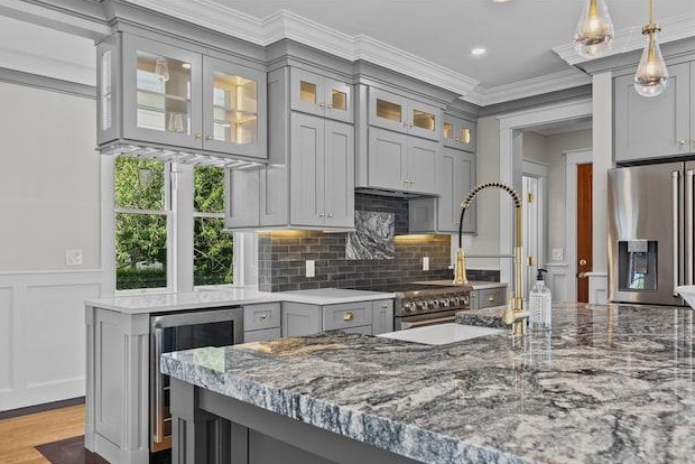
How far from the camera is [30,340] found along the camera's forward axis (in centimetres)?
433

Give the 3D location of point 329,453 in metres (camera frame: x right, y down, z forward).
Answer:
(-0.04, 0.43, 1.10)

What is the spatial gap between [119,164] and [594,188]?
3.82 m

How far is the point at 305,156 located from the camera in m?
3.88

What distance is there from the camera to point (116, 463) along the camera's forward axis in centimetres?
311

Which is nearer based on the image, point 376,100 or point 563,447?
point 563,447

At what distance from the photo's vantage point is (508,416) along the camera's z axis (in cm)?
97

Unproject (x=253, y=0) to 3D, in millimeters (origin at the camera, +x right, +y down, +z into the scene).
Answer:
(-557, -1377, 3360)

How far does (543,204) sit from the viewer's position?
645 centimetres

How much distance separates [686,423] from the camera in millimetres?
942

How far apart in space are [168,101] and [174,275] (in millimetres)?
1985

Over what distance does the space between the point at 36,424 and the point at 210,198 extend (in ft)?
7.27

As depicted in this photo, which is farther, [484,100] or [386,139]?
[484,100]

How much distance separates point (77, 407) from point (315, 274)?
2.07m

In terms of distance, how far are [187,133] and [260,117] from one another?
59cm

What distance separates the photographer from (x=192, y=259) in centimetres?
496

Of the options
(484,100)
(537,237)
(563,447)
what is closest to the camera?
(563,447)

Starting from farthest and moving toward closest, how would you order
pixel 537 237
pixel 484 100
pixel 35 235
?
pixel 537 237
pixel 484 100
pixel 35 235

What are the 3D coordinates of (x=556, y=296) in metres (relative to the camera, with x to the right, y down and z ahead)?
(2.38, 0.73, 6.44)

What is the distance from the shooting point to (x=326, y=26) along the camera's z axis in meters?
3.77

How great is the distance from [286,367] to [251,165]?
2.69 meters

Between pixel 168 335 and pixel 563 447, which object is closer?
pixel 563 447

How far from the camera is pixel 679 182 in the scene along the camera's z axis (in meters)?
3.68
